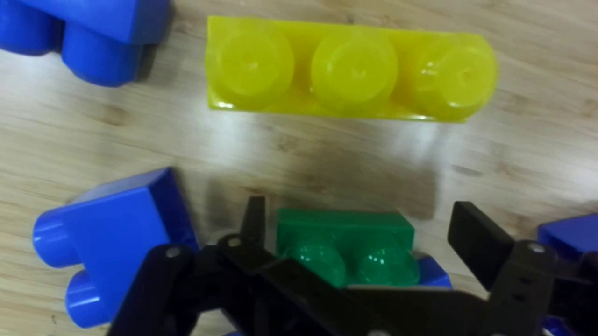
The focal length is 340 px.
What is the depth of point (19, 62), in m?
0.145
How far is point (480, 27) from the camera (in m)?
0.152
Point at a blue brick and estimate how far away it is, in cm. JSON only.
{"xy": [100, 232], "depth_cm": 13.5}
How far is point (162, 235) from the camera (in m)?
0.135
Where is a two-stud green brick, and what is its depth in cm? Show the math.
Position in the image: (352, 245)
Endpoints: (276, 247), (411, 251)
Size in pixels = √((411 − 276)² + (251 − 247)²) = 135 px
Physical size ≈ 5.8 cm
Depth = focal length × physical size / size in pixels = 340 × 5.8 / 135 = 14.6 cm
